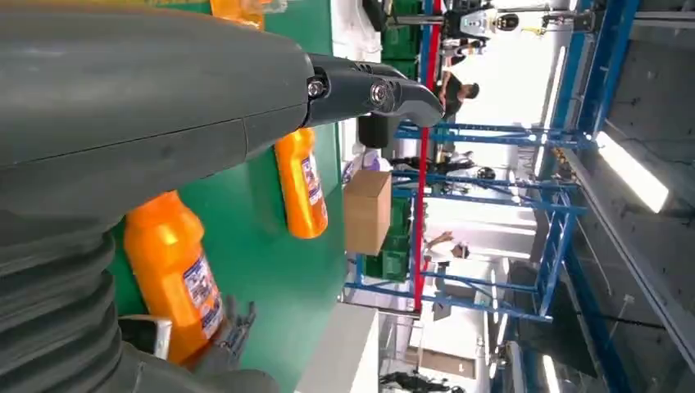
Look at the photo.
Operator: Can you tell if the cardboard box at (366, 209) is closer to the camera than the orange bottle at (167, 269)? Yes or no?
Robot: no
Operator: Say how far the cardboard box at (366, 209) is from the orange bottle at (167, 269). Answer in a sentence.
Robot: Going straight from the cardboard box at (366, 209) to the orange bottle at (167, 269) covers 70.6 centimeters.
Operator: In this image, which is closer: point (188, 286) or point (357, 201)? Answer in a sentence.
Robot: In this photo, of point (188, 286) and point (357, 201), the one closer to the camera is point (188, 286).
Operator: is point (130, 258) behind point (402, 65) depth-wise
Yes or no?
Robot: no
